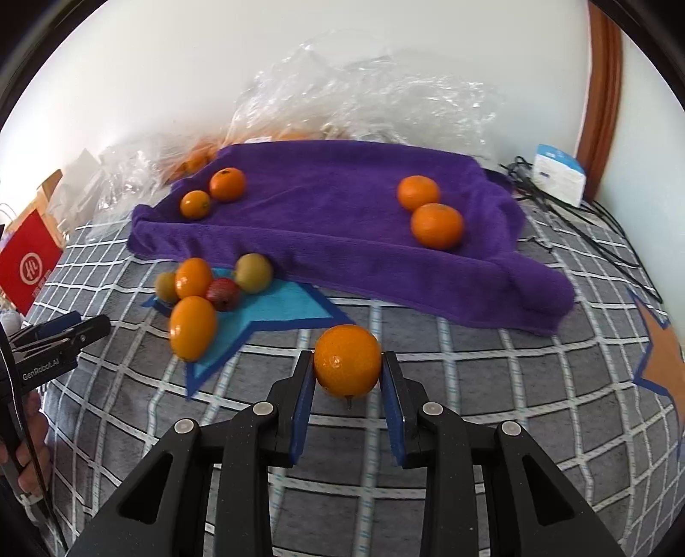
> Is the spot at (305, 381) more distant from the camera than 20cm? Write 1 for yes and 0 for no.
0
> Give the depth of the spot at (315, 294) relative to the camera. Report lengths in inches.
7.0in
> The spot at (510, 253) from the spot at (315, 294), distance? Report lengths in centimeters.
13.2cm
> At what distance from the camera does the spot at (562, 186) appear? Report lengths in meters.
0.268m
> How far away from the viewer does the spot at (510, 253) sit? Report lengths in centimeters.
14.3cm
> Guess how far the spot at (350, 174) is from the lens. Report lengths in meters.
0.292m
